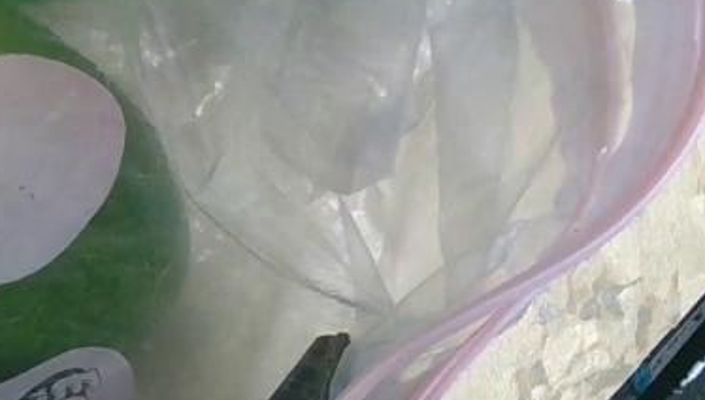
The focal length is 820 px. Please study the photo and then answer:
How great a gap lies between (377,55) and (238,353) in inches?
3.10

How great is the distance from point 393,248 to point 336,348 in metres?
0.063

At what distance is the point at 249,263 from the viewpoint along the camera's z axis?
183mm

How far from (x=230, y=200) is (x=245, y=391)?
0.140 ft

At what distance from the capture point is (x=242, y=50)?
0.186 meters

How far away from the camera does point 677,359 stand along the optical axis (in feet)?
0.871

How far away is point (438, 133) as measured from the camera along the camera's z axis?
0.205 m

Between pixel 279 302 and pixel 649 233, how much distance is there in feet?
0.444

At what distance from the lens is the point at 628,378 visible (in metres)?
0.253

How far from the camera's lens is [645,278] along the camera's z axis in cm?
25.8

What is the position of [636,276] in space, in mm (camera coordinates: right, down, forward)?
(91, 24, 256)

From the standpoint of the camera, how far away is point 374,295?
0.636 feet

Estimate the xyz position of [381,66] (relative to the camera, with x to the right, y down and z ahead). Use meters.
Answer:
(0.007, -0.033, 0.201)

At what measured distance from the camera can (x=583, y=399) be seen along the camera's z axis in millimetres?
242

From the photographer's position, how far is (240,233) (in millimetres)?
183

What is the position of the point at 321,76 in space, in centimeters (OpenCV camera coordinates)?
(-0.7, -2.9, 19.5)
